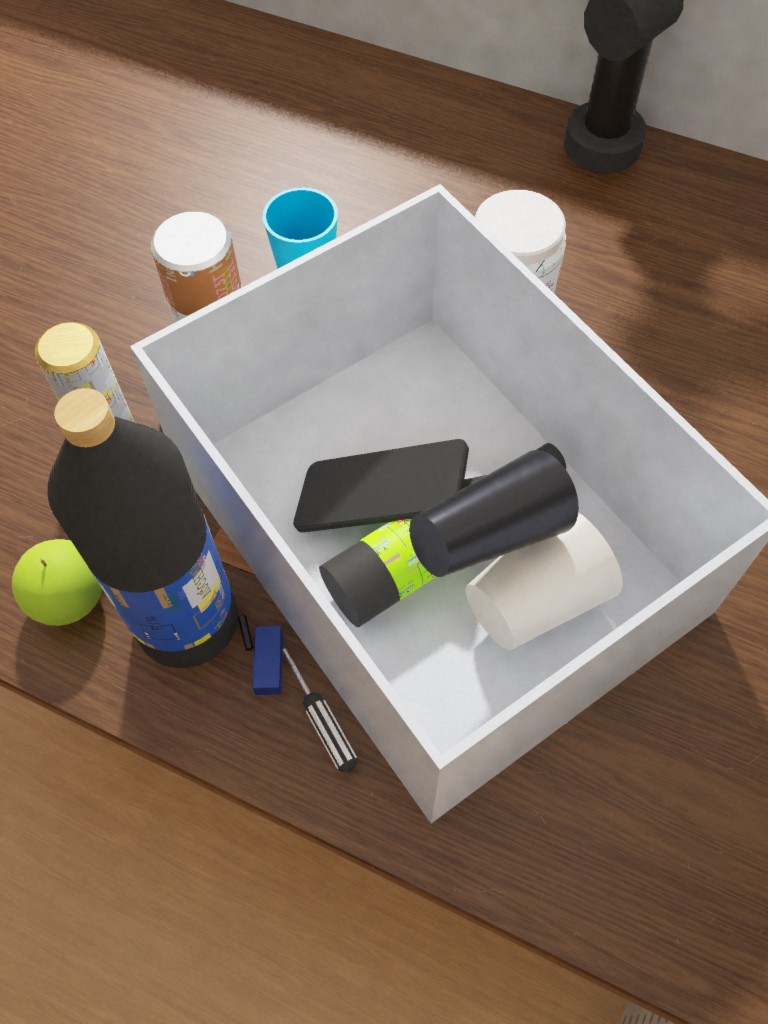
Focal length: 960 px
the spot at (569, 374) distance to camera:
79.7 cm
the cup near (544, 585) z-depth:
74.1 cm
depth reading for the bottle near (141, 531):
59.4 cm
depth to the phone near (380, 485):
82.3 cm
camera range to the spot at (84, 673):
79.5 cm
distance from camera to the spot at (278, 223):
92.5 cm
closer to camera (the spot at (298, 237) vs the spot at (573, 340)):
The spot at (573, 340)
